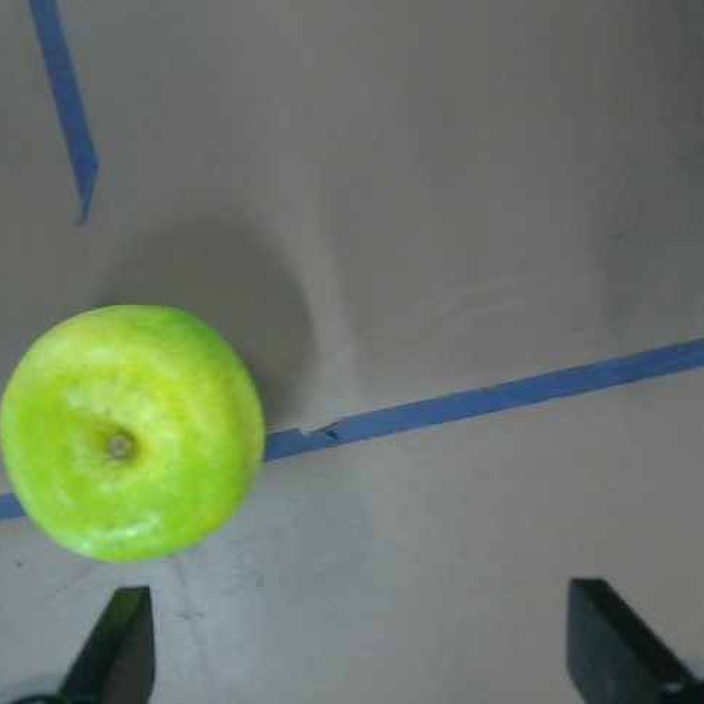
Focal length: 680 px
1. depth from camera for the green apple
(1) 20.3 centimeters (2) 42.0 centimeters (3) 86.8 centimeters (4) 9.8 centimeters
1
2. How about the green apple, does it exceed 13 centimeters across?
(1) Yes (2) No
2
